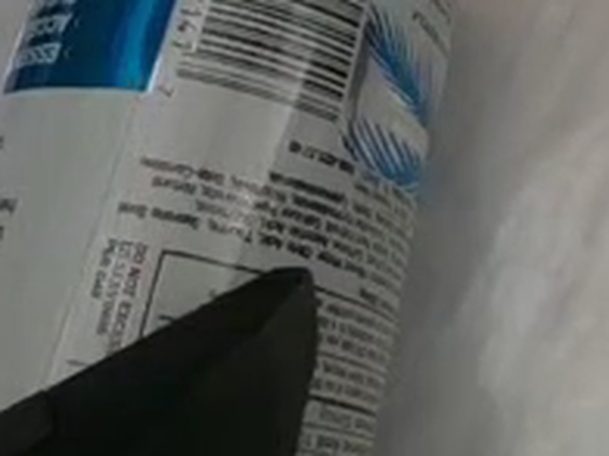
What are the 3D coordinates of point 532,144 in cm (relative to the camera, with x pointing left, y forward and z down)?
(-3.7, 15.8, -1.3)

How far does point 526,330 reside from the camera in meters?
0.150

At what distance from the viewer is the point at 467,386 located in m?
0.150

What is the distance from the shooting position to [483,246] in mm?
156

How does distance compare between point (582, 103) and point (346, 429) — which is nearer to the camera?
point (346, 429)

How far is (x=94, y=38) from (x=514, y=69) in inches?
2.85

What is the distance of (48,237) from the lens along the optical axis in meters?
0.113

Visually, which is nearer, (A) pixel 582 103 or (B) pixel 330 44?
(B) pixel 330 44

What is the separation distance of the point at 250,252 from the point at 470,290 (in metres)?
0.053

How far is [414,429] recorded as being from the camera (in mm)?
151

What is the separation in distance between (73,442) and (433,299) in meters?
0.090

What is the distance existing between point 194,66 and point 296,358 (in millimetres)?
34

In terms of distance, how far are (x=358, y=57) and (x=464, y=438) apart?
0.201ft

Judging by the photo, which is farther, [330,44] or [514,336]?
[514,336]

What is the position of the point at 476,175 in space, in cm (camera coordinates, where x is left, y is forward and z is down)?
(-2.8, 15.9, -0.8)

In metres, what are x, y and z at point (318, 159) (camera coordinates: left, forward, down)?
(-0.002, 0.116, -0.008)

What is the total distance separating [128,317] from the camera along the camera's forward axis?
110 millimetres

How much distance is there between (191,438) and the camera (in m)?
0.083

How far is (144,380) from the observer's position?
83 millimetres

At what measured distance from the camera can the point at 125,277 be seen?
110 mm
